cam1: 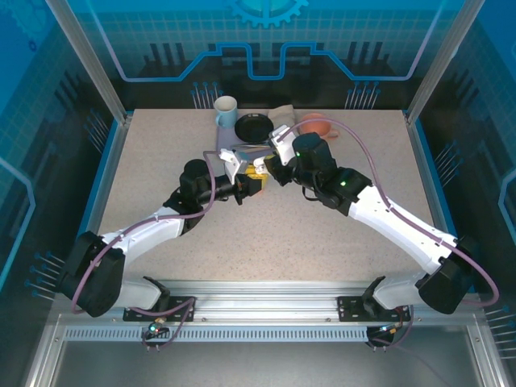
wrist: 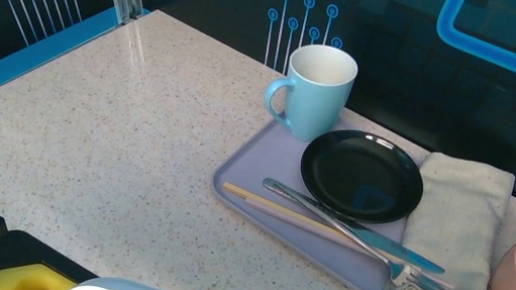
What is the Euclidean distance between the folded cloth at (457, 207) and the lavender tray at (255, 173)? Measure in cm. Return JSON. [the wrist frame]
{"value_cm": 24.0}
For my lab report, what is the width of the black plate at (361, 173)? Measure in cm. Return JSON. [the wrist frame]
{"value_cm": 14.8}
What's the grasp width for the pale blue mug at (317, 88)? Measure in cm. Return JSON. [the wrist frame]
{"value_cm": 11.7}
